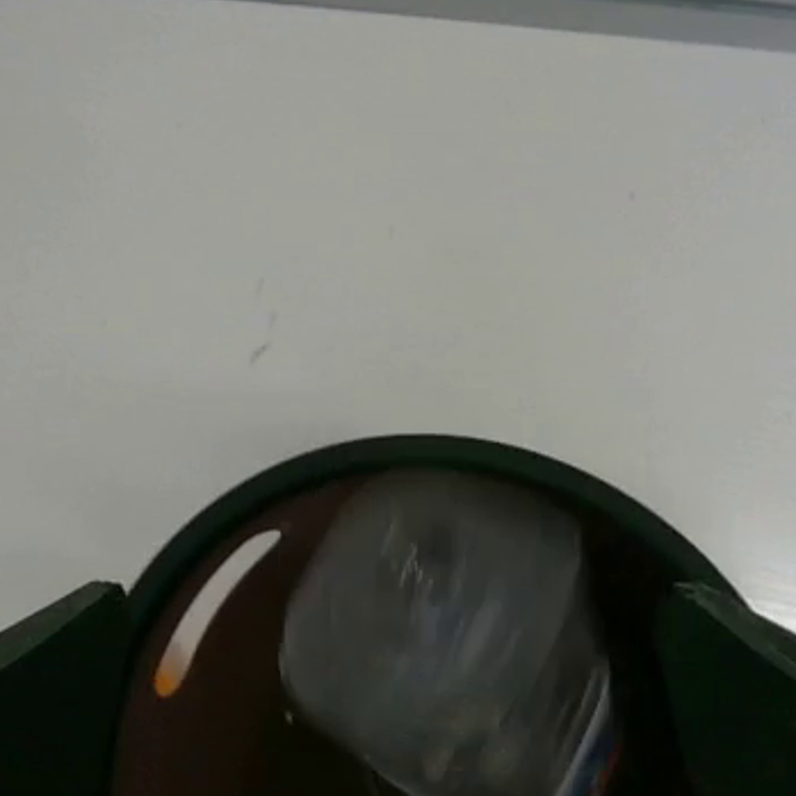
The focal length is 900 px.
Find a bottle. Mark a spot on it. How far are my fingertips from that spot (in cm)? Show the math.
Where the fingertips would meet: at (389, 602), depth ~ 14.9 cm
Bottle: at (443, 712), depth ~ 27.7 cm
Ahead = object depth - fingertip depth = 27.7 - 14.9 = 12.8 cm
Right of the fingertips ~ 1.4 cm
Down from the fingertips ~ 5.3 cm
Straight-line distance = sqrt(ahead**2 + right**2 + down**2) = sqrt(12.8**2 + 1.4**2 + 5.3**2) = 13.9 cm
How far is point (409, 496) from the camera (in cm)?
25.5
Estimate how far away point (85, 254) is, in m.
0.566
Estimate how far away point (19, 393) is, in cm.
56.6
